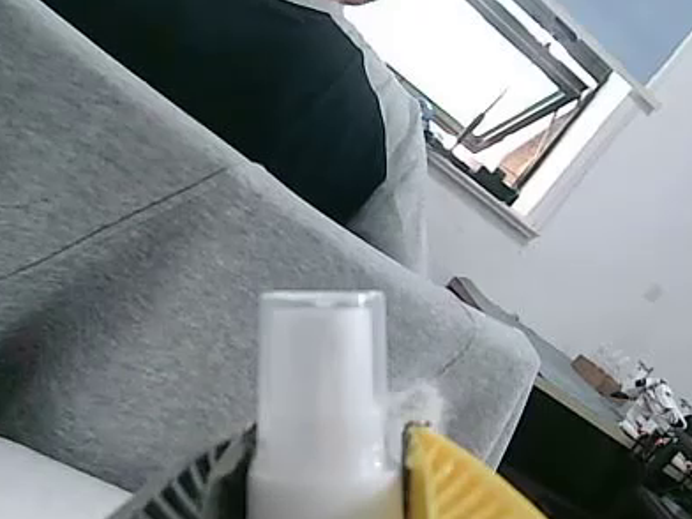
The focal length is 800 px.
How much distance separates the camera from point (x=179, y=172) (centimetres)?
41.0 cm.
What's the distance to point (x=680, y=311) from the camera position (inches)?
82.4 in.
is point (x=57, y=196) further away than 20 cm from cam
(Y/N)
Y.
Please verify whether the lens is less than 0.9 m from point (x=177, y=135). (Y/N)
Y.
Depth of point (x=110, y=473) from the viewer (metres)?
0.461 m.
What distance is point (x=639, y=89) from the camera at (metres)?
1.853 m.
